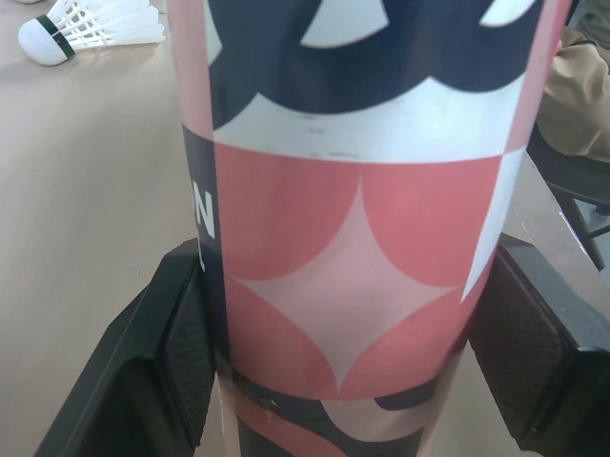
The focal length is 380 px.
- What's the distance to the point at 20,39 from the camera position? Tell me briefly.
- Maybe 231 mm.
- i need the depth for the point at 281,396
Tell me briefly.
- Looks like 65 mm.
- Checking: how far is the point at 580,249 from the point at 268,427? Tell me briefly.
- roughly 183 mm
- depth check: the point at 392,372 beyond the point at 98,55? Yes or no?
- No
